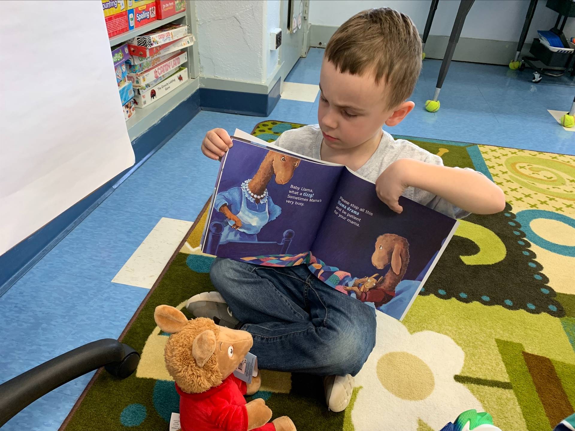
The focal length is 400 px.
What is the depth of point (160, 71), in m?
1.418
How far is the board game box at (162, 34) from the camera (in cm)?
135.7
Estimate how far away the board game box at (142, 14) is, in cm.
127.1
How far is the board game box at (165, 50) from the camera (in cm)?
144.4
